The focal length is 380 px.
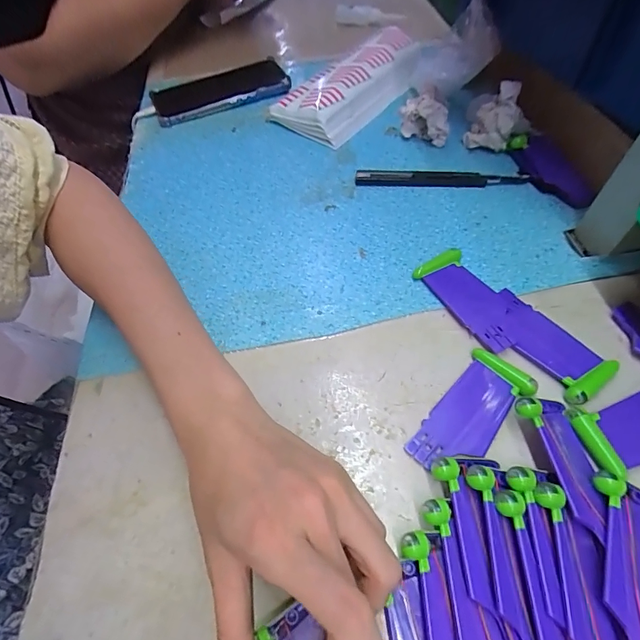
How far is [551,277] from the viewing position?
299mm

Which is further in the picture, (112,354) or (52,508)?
(112,354)

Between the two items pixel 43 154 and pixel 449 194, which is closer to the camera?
pixel 43 154

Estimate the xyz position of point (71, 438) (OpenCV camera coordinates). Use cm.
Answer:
(-16.3, 7.8, 24.9)

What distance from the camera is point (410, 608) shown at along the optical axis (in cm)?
19.0

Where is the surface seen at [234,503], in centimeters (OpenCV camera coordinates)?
(-3.9, 8.4, 17.3)

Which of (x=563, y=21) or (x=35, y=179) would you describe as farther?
(x=563, y=21)

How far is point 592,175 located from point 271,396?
330mm

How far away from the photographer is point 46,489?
349 millimetres

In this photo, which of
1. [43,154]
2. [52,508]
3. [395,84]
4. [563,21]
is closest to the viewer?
[52,508]

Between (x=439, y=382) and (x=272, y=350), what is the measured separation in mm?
120

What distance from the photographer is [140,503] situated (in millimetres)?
228

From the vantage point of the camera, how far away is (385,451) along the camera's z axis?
0.237 meters

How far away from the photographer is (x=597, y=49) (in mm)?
286

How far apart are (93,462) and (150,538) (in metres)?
0.063

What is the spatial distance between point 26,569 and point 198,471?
8.25 inches

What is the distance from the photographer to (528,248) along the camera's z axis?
31.5 centimetres

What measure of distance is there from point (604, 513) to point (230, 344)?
24.8cm

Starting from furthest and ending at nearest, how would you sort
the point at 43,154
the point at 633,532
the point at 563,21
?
the point at 563,21 > the point at 43,154 > the point at 633,532

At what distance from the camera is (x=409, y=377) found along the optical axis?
10.32 inches

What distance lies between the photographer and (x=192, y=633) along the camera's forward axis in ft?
0.632

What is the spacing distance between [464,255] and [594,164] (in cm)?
14.1

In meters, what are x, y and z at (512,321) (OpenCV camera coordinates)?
(0.139, 0.001, 0.275)
